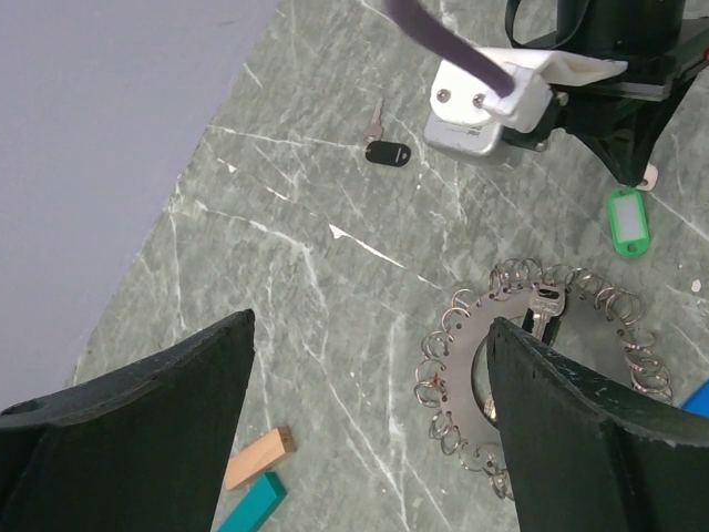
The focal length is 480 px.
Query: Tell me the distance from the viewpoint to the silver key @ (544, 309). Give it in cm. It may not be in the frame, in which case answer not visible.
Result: 33
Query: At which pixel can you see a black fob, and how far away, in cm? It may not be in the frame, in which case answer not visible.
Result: (386, 153), 45 centimeters
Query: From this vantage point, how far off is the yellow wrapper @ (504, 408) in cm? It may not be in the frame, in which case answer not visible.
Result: not visible
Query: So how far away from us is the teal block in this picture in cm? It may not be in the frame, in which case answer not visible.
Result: 42
